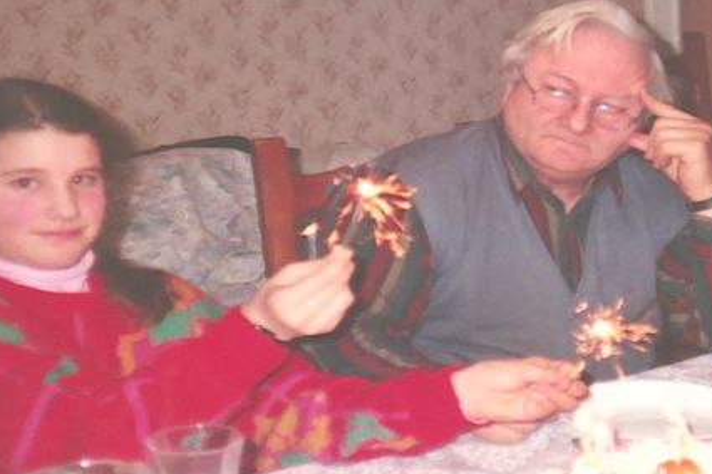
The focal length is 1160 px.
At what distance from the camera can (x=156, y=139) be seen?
3457 mm

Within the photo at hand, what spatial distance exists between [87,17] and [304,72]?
0.73 m

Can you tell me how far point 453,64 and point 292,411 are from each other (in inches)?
109

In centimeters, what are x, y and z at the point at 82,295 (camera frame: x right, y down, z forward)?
(-33, 7, 138)

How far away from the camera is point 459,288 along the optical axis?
5.98ft

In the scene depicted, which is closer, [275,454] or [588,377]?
[275,454]

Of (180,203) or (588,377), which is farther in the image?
(180,203)

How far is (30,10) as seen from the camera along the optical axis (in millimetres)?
3222

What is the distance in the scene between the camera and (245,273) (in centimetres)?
256

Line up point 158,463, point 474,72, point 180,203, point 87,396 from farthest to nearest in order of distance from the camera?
point 474,72, point 180,203, point 87,396, point 158,463

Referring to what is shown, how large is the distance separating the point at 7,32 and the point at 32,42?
0.24 feet

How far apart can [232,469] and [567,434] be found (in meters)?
0.56

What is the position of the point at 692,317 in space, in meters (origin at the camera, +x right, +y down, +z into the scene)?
(0.54, 0.13, 1.87)

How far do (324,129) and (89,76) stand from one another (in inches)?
31.4

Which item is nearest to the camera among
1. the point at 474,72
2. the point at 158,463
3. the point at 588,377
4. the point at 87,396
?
the point at 158,463

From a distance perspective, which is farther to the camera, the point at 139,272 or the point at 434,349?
the point at 434,349

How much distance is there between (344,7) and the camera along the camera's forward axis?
146 inches

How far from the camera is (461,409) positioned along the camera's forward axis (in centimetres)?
127

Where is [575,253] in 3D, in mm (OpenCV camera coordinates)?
(352, 27, 1866)

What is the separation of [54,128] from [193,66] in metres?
2.23

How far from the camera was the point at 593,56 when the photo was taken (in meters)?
1.78

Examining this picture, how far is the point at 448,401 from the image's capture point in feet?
4.17

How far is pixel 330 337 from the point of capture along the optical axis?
1693 mm
